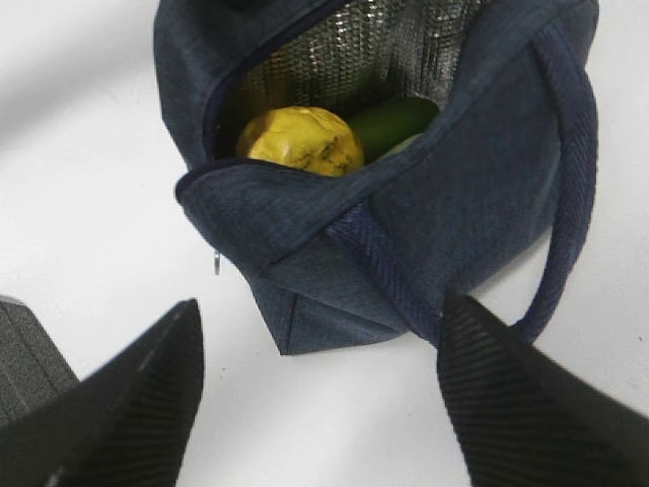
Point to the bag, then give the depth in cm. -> (406, 233), 19.2 centimetres
